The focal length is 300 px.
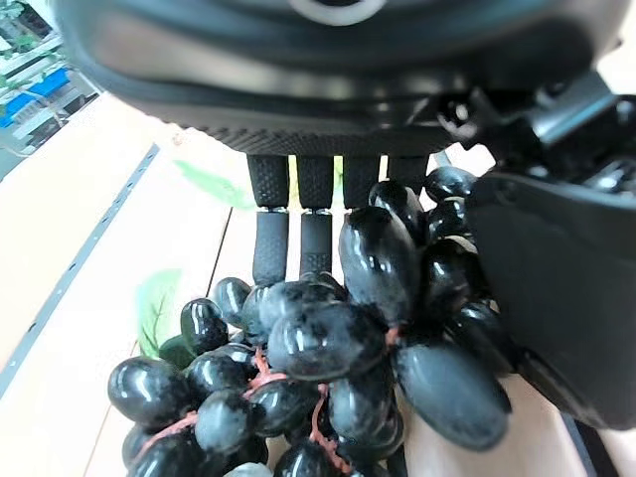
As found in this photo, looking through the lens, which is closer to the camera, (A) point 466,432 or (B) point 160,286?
(A) point 466,432

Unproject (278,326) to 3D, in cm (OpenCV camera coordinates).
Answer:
(-1.4, 2.0, 7.7)

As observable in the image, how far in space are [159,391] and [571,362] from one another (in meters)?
0.106

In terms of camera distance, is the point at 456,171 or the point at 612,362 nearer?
the point at 612,362

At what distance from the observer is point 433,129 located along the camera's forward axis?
6.6 centimetres

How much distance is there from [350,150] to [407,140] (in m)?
0.015

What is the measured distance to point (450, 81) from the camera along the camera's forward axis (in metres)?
0.052

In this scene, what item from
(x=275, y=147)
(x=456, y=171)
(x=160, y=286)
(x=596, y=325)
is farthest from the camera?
(x=160, y=286)

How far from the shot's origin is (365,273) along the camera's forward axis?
2.99 inches

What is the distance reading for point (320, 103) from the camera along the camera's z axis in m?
0.056

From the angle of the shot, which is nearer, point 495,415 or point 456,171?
point 495,415

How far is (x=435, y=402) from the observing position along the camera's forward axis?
67mm

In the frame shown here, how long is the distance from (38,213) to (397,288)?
32.1 centimetres

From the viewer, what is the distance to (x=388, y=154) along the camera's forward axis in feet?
0.257

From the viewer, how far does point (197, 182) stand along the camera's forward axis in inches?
10.78

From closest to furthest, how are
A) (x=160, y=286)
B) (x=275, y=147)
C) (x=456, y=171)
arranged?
(x=275, y=147) → (x=456, y=171) → (x=160, y=286)

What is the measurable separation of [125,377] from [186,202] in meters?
0.209

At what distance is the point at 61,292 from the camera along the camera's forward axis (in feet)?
0.783

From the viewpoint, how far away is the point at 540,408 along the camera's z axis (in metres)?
0.100

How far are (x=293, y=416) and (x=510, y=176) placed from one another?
0.080 metres

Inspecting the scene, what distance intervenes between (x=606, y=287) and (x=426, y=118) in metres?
0.046

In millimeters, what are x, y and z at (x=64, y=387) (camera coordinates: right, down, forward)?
(-165, 85, 183)

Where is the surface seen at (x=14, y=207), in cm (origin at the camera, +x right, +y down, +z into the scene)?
(-26.0, -3.2, 24.3)
